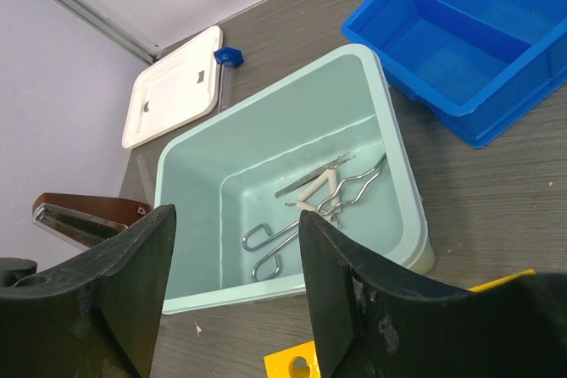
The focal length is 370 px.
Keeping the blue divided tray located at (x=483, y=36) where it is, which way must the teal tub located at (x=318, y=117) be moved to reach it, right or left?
Right.
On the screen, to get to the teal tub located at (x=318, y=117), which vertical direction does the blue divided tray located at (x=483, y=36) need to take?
Down.
